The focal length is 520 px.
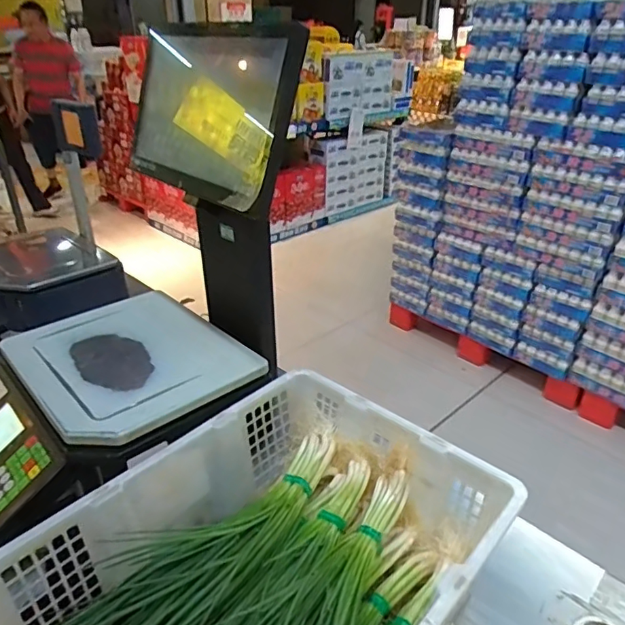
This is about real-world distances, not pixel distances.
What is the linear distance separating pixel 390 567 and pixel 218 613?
21.6cm

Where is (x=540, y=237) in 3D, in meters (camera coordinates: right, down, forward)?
(0.896, -0.295, 2.043)

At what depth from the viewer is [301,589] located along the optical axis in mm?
512

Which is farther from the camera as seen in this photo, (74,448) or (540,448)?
(540,448)

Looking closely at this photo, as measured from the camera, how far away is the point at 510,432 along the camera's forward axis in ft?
7.251

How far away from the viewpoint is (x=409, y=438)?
0.639 metres

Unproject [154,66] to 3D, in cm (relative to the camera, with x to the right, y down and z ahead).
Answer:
(-26.9, -42.0, 88.5)

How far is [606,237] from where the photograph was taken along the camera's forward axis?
1.863 m

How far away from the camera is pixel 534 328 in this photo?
7.112 ft

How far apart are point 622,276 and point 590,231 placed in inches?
7.75

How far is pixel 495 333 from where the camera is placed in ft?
7.561

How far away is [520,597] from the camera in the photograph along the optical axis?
2.057 feet

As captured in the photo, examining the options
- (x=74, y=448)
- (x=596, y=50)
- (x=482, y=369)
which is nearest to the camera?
(x=74, y=448)

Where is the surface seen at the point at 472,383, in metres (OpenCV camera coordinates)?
(0.766, 0.340, 2.486)

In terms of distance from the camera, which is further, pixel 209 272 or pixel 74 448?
pixel 209 272

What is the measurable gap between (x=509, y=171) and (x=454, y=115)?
336 millimetres

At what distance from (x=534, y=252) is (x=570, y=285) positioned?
0.190 meters

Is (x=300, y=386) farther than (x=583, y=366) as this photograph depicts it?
No

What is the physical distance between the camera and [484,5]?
194.2 cm

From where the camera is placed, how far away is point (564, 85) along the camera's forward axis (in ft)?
6.049

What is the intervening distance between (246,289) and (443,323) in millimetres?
1777

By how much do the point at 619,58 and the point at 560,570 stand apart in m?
1.699

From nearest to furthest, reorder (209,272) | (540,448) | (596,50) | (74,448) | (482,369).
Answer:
(74,448), (209,272), (596,50), (540,448), (482,369)
